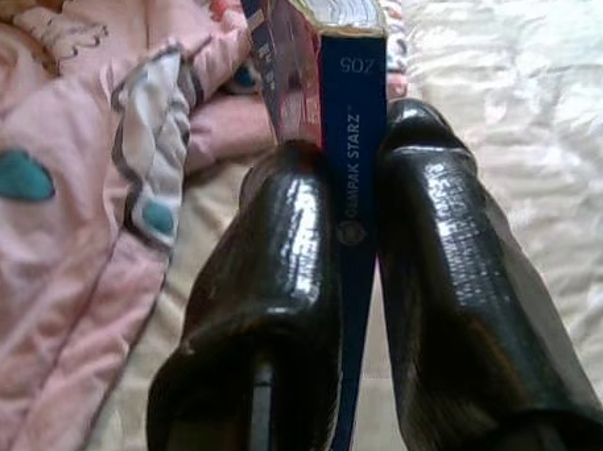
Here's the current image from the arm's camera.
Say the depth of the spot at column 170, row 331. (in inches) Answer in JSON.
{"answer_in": 14.7}
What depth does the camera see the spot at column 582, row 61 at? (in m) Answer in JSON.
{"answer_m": 0.611}
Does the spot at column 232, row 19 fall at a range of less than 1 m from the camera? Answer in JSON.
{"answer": true}
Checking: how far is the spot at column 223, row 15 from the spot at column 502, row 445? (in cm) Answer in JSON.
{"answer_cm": 73.0}
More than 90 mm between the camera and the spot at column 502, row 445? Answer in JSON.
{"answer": false}
